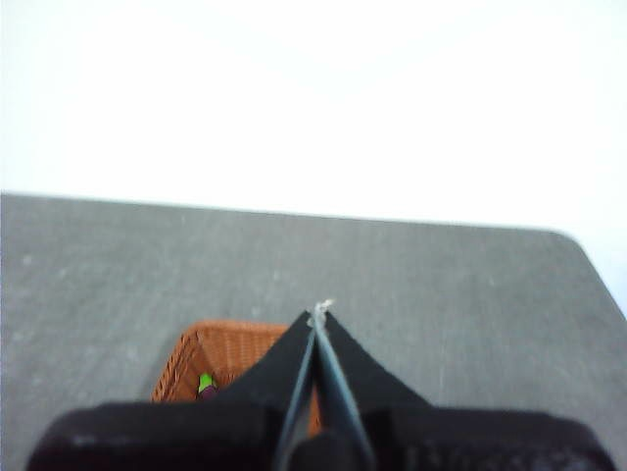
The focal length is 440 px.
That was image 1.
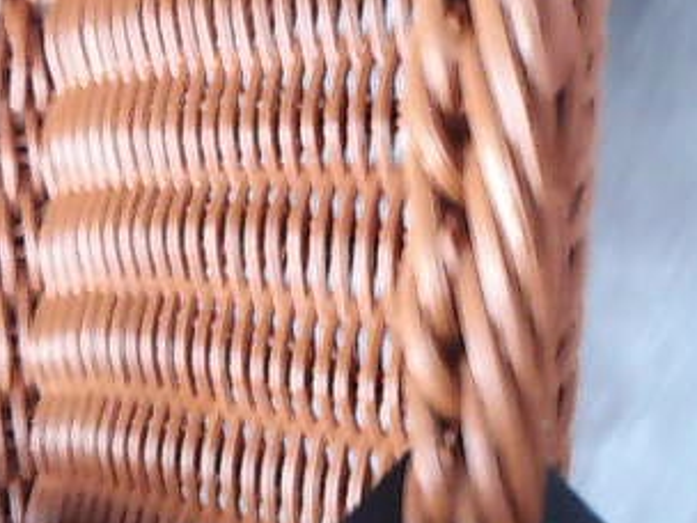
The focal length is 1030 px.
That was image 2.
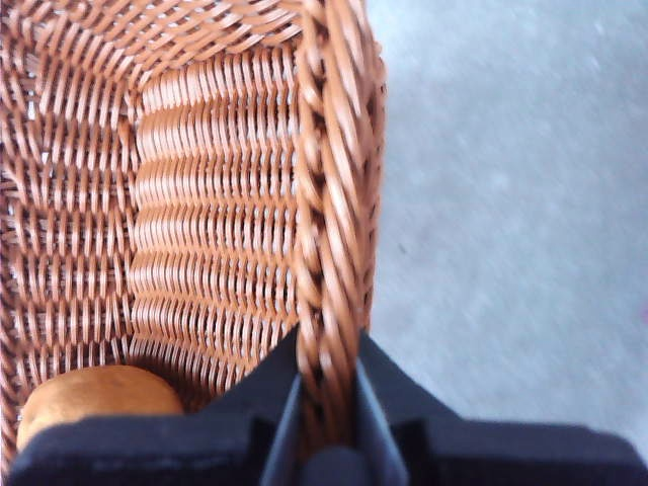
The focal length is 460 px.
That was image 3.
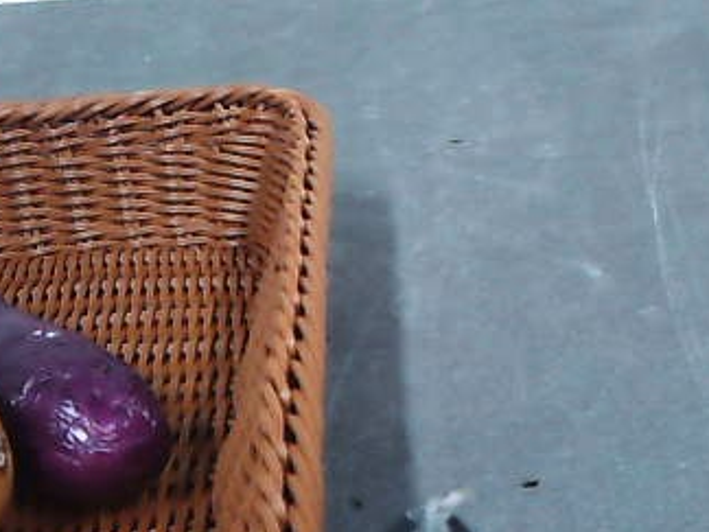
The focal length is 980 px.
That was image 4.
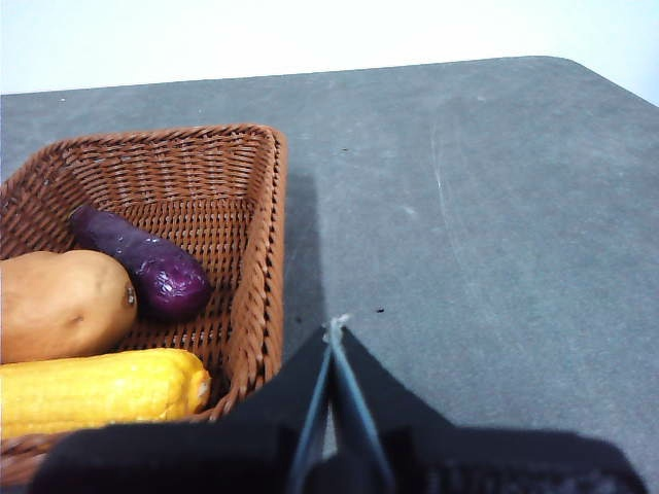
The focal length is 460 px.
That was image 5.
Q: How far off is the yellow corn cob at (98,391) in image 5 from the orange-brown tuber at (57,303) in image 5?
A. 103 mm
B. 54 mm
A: B.
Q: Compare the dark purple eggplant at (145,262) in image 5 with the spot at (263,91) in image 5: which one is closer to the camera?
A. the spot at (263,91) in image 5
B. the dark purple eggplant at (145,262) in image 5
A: B.
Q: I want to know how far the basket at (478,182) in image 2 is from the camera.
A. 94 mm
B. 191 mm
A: A.
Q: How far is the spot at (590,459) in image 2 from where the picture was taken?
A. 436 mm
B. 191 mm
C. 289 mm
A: C.
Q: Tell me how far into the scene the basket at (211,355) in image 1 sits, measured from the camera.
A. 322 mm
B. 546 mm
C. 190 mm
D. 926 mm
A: B.
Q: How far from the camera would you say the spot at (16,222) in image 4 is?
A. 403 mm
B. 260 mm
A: A.
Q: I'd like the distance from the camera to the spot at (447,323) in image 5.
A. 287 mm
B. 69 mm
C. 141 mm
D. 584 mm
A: A.
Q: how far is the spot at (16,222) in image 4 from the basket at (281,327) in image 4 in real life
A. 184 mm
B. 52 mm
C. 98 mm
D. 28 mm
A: A.
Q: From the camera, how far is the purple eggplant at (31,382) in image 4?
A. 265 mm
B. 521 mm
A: A.
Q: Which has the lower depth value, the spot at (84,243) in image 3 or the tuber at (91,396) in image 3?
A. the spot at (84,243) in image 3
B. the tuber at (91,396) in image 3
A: B.
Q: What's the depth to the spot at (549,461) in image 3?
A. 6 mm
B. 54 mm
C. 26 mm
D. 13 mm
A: B.
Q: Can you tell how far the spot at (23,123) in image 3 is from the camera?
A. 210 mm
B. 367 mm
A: A.
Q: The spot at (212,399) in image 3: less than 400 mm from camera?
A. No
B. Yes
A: B.
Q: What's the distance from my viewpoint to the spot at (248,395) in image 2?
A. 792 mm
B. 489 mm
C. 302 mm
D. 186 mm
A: D.
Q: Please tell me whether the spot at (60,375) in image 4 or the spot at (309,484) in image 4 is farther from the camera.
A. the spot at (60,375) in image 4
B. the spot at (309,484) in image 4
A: A.
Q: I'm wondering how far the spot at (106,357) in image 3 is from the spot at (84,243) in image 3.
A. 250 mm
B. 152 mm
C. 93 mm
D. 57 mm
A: D.
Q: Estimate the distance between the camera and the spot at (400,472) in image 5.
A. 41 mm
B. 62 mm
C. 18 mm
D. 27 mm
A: B.
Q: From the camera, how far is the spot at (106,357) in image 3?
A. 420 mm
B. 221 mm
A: B.
